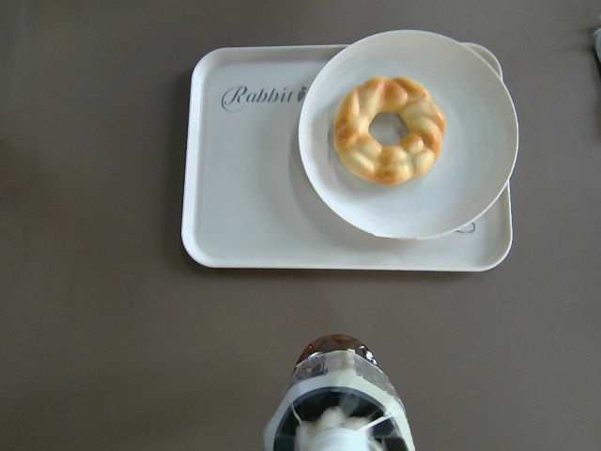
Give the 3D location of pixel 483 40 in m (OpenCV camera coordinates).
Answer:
(0.184, -0.185, 0.439)

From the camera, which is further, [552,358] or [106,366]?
[106,366]

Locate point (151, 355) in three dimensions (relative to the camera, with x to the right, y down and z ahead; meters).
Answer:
(-0.142, 0.125, 0.411)

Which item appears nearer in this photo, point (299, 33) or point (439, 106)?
point (439, 106)

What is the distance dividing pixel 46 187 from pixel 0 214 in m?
0.055

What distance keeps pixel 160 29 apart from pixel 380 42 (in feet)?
0.779

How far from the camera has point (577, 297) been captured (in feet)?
1.279

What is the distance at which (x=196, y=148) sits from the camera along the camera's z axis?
0.440 m

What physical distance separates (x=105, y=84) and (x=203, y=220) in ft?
0.615

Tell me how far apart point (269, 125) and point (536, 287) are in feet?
0.973

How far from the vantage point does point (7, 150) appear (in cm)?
46.0

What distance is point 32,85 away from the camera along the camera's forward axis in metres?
0.470

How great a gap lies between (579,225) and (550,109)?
4.57 inches

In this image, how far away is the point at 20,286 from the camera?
433 mm

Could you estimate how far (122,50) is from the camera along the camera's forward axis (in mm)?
469

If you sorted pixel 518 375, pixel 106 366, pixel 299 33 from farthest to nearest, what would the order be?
1. pixel 299 33
2. pixel 106 366
3. pixel 518 375

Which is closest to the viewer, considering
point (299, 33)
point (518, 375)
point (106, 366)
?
point (518, 375)

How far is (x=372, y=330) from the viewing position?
1.311 feet

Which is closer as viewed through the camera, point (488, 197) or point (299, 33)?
point (488, 197)

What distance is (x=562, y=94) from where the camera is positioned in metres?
0.423

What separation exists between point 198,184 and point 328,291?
16.6 cm

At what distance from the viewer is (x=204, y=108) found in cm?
44.9

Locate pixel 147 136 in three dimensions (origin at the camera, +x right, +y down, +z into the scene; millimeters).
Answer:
(-159, -90, 450)
